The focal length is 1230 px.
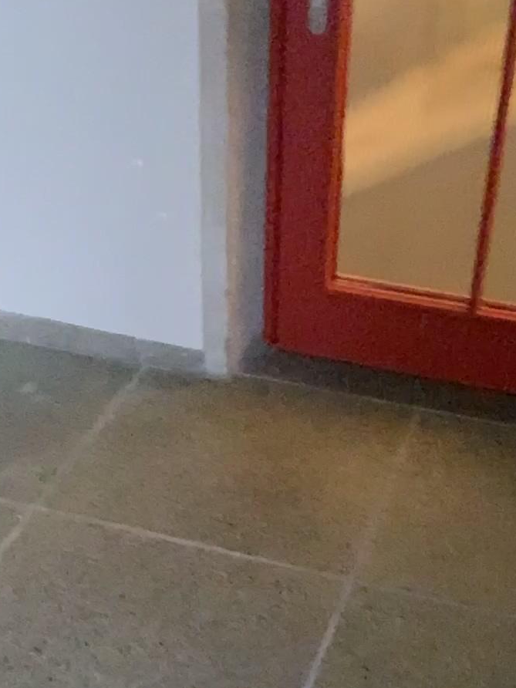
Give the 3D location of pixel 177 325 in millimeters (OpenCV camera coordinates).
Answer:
(-205, -46, 3151)

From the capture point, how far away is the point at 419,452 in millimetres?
2914

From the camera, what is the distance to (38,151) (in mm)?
3047

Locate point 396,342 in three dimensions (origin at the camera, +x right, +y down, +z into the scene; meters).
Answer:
(0.36, 0.00, 3.14)

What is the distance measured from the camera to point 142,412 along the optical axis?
3.04 metres

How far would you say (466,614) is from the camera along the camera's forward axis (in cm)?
243

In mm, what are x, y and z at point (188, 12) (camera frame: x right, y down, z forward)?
(-148, -716, 2732)

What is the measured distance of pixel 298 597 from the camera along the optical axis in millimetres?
2473

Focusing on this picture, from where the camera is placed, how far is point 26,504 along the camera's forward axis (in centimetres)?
272

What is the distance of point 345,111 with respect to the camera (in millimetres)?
2935

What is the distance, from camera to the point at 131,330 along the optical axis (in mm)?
3214

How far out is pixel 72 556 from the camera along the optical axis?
257cm
